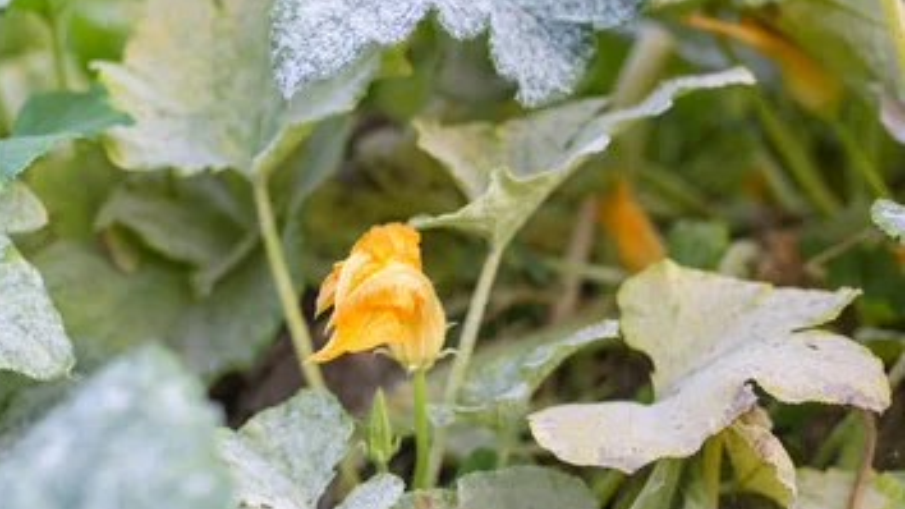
Nearer to camera: the point at (410, 193), or the yellowing leaf at (714, 367)? Format: JSON
Answer: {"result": "yellowing leaf at (714, 367)"}
I need to know if the yellow squash blossom at (384, 300) is closer than 80 cm to the camera. Format: JSON
Answer: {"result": false}
hey which is further back, the point at (346, 308) or the point at (515, 149)
Format: JSON
Answer: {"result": "point at (515, 149)"}
Between the plant stem at (464, 354) and the yellow squash blossom at (384, 300), what's the distance? Give it in cm. Format: JSON
Answer: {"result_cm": 11.6}
How far away from the viewer does the plant stem at (464, 354) sit? Give it in cm. Format: JSON
Answer: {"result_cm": 118.2}
The point at (481, 507) is how far from the camera? Give it in cm. Format: JSON
Answer: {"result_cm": 111.3}
